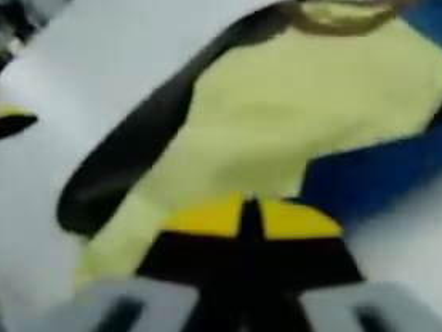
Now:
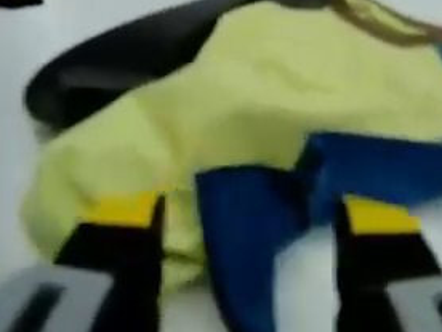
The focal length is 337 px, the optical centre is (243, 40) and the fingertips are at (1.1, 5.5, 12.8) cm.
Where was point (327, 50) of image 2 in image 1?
[296, 72]
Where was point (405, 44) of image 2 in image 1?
[371, 28]
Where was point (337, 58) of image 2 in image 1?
[307, 76]
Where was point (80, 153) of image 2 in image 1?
[101, 256]
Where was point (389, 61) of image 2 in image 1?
[358, 54]
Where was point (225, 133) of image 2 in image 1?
[225, 193]
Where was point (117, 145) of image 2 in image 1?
[130, 239]
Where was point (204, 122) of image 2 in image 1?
[203, 190]
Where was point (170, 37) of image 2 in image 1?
[160, 119]
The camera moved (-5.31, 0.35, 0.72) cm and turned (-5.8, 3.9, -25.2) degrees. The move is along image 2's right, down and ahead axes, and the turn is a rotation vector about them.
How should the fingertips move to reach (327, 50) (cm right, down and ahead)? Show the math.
Same point in image 1: (296, 72)
Lens distortion: small
With the camera's turn undone = (296, 72) rotated by (5.8, -3.9, 25.2) degrees = (262, 53)
Shift in x = 262 − 327 = -65 px
Pixels from centre = 262 − 243 = 19 px
Depth = (focal length × move right − pixels from centre × move ahead) ÷ shift = (337 × (-5.31) − 19 × 0.72) ÷ (-65) = (-1789.47 − 13.68) ÷ (-65) = -1803.15 ÷ (-65) = 27.7 cm
Right of the camera ≈ 7.1 cm
Down from the camera ≈ 0.8 cm
Offset = (right, down, depth) − fingertips = (7.1, 0.8, 27.7) − (1.1, 5.5, 12.8) = (6.0, -4.7, 14.9) cm
Between the fingers? no
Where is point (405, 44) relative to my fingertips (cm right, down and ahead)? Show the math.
Same point in image 1: (371, 28)
Lens distortion: too large to triangulate
Estimated depth ≈ 27.6 cm
Right of the camera ≈ 14.5 cm
Down from the camera ≈ 0.3 cm
Offset = (right, down, depth) − fingertips = (14.5, 0.3, 27.6) − (1.1, 5.5, 12.8) = (13.4, -5.2, 14.8) cm
Between the fingers? no
